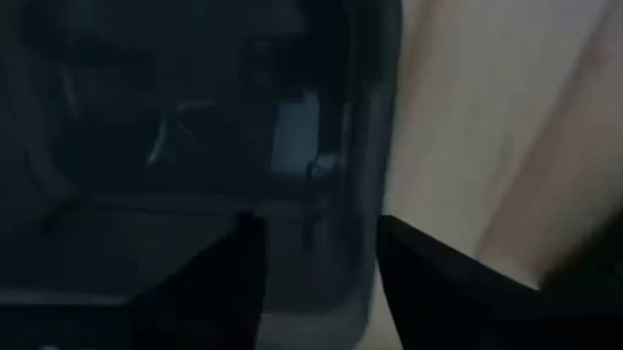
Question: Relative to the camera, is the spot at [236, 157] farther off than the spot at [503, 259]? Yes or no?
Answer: No.

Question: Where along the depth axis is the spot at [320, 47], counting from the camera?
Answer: 17.9 centimetres.

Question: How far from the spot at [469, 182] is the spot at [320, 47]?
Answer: 10.7 centimetres.

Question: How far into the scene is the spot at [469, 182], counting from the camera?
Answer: 21.1 centimetres.

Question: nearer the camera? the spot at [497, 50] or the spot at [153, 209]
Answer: The spot at [497, 50].

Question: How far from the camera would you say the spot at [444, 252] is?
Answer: 8.3 centimetres.

